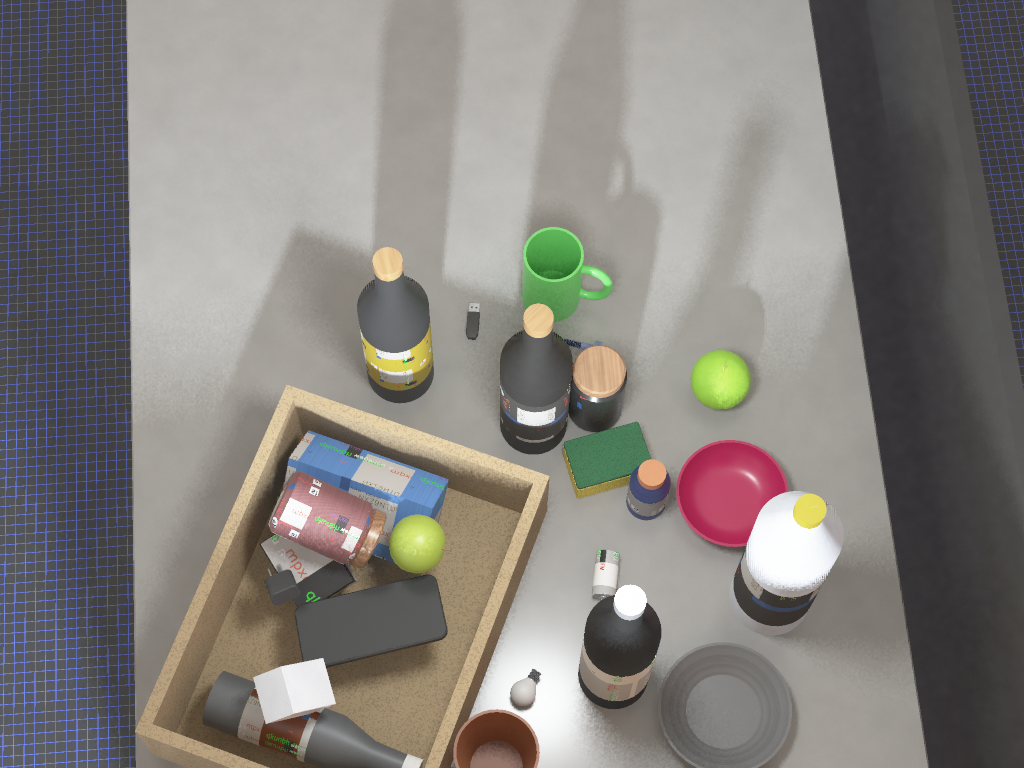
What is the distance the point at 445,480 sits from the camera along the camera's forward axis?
2.175 metres

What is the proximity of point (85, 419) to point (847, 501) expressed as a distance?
4.155ft

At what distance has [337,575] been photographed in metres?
2.139

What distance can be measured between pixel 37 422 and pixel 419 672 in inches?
41.86

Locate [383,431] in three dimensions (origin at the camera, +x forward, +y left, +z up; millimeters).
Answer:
(2149, 137, -51)

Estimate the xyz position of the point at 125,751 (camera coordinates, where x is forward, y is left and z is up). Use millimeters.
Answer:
(2828, 542, -515)

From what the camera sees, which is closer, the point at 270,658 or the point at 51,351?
the point at 270,658

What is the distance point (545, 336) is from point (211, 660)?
0.522 m

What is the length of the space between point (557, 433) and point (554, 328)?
0.493ft

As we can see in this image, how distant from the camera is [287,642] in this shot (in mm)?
2182

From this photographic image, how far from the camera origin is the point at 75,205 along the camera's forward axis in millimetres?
3138

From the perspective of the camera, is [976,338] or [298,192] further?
[298,192]

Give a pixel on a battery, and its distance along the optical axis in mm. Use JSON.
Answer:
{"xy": [605, 574], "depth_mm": 2189}

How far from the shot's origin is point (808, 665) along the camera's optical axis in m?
2.180

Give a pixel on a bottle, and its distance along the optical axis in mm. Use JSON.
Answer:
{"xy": [785, 562], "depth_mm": 1968}

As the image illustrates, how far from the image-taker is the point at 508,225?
237.0 centimetres

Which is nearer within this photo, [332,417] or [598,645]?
[598,645]

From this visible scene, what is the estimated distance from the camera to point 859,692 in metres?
2.170

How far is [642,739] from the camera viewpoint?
214.9 cm
